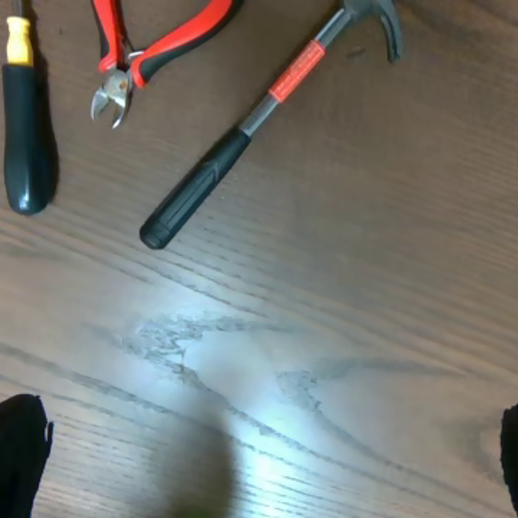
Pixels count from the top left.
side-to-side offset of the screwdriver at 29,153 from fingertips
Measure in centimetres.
12.8 cm left.
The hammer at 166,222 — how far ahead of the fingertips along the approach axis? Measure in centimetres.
17.0 cm.
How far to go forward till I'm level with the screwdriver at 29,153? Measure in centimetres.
17.0 cm.
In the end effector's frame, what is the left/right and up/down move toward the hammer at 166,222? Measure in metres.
0.060 m left, 0.023 m down.
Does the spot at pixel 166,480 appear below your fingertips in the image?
Yes.
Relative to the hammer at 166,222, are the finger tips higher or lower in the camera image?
Lower.
